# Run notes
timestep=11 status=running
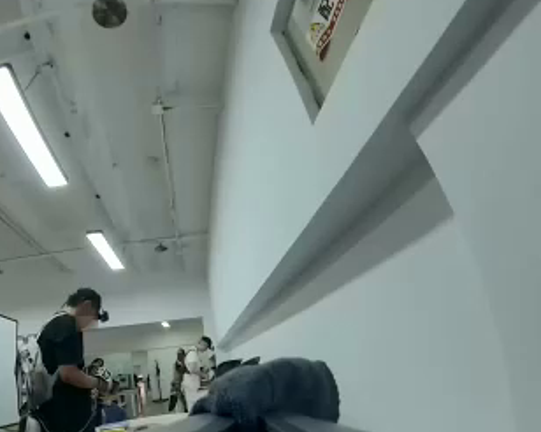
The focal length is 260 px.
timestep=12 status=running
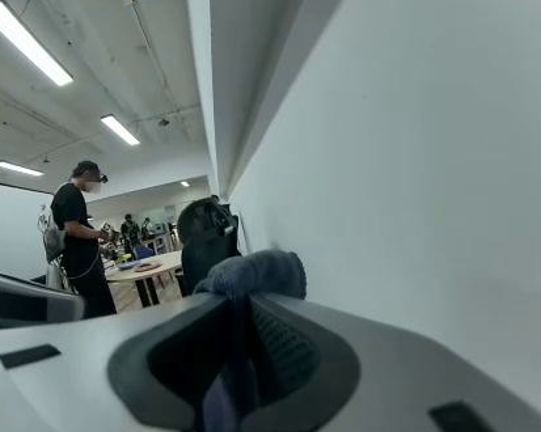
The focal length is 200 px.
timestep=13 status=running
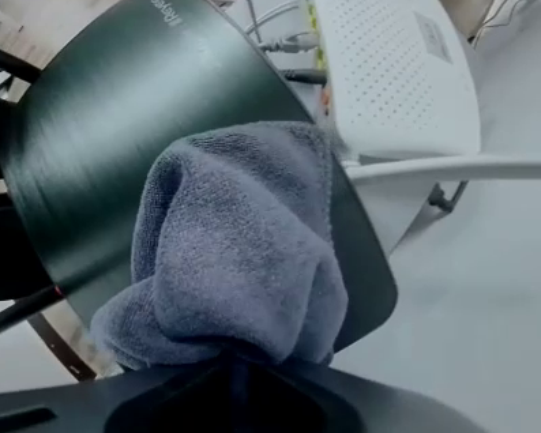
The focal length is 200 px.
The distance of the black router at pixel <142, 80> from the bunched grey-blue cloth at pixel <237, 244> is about nine centimetres.
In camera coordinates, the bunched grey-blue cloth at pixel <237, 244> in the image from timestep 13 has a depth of nine centimetres.
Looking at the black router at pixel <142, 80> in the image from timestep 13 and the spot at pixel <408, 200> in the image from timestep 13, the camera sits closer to the black router at pixel <142, 80> in the image from timestep 13.
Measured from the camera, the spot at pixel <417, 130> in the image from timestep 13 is eleven centimetres away.
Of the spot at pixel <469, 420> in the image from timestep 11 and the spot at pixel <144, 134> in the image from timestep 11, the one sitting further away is the spot at pixel <144, 134> in the image from timestep 11.
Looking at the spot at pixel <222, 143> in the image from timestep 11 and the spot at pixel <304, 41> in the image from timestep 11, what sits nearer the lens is the spot at pixel <304, 41> in the image from timestep 11.
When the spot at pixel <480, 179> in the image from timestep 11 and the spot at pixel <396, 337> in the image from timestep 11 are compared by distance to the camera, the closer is the spot at pixel <480, 179> in the image from timestep 11.
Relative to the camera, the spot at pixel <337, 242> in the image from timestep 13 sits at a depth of ten centimetres.
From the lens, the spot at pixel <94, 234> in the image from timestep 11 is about two hundred eighty-four centimetres away.
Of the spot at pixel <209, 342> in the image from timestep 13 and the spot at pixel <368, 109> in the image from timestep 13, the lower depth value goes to the spot at pixel <209, 342> in the image from timestep 13.
